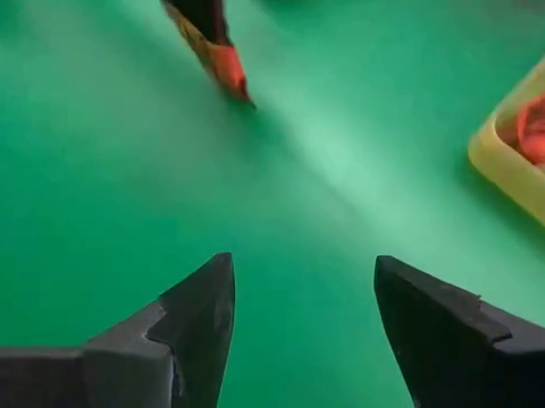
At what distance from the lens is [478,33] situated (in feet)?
1.132

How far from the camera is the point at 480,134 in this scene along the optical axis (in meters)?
0.291

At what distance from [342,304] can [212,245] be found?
0.412 feet

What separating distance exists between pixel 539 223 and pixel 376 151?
15.1 cm

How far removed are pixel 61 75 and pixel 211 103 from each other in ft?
0.531

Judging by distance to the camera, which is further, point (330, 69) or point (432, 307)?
point (330, 69)

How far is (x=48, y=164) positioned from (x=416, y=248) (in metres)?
0.357

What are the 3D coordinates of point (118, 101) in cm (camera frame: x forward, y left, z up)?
(36.5, 15.3, 10.2)

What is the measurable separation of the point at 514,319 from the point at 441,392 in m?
0.021

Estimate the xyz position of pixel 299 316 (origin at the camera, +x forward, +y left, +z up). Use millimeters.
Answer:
(317, -23, -98)

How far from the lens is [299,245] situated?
327mm

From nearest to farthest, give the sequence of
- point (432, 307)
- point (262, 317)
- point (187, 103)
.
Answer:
point (432, 307) → point (262, 317) → point (187, 103)

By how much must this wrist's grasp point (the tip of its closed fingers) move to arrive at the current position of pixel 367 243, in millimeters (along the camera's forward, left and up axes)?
(214, -72, -15)

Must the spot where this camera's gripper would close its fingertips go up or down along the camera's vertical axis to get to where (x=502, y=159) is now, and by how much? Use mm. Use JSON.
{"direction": "up", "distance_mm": 54}

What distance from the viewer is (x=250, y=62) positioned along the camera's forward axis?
0.360 metres

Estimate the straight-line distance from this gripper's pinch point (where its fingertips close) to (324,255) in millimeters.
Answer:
219

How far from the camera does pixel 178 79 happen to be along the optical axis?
364 mm

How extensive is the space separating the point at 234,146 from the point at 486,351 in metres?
0.306

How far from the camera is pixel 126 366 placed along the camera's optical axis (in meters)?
0.043

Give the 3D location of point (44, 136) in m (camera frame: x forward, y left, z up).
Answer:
(0.366, 0.227, 0.067)

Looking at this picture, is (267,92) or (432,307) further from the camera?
(267,92)

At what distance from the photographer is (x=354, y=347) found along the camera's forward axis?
309mm

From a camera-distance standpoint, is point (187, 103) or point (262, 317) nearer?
point (262, 317)

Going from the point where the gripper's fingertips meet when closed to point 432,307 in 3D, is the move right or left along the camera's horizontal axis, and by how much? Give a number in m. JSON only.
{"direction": "right", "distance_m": 0.022}

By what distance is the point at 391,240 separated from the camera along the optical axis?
321 millimetres

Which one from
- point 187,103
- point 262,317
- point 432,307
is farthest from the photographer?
point 187,103

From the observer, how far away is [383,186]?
32.9 cm
